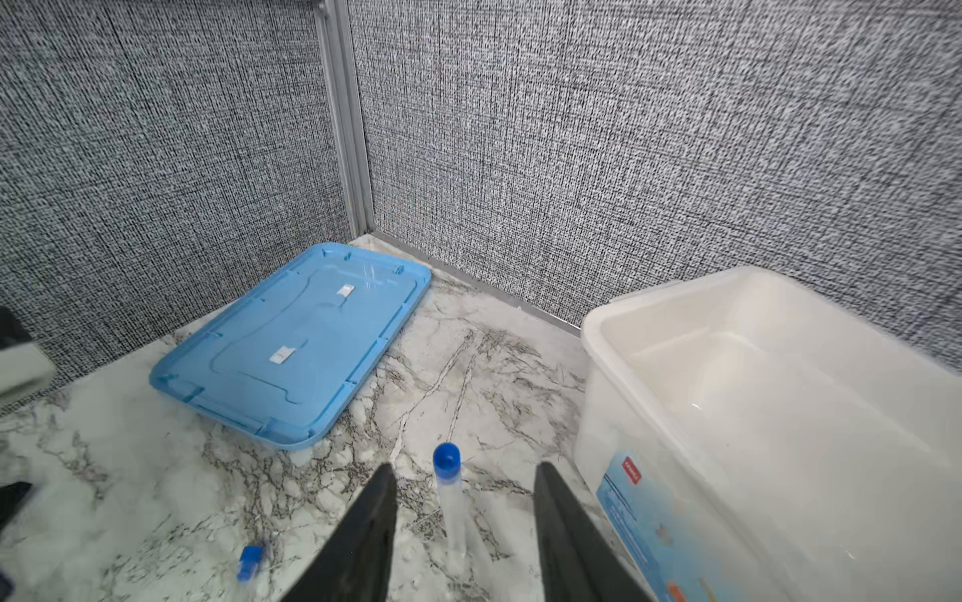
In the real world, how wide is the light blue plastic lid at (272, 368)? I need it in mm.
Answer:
334 mm
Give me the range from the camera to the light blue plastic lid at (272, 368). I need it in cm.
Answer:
42.5 cm
